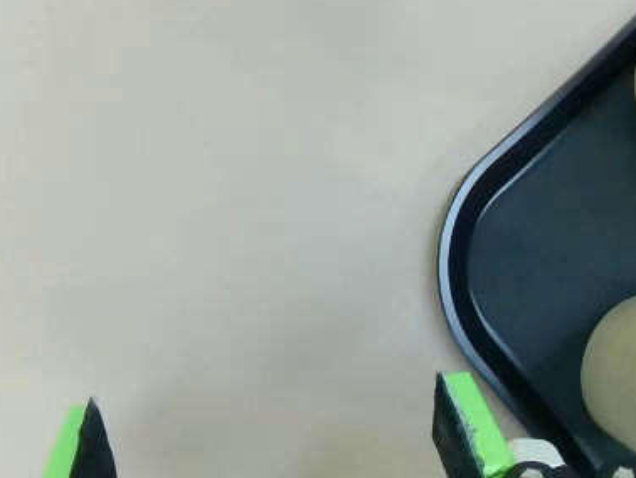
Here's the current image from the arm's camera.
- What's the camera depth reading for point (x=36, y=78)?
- Approx. 27.1 centimeters
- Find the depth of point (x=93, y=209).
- Approx. 26.3 centimeters
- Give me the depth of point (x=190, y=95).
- Approx. 26.5 centimeters
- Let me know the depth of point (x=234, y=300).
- Approx. 25.6 centimeters
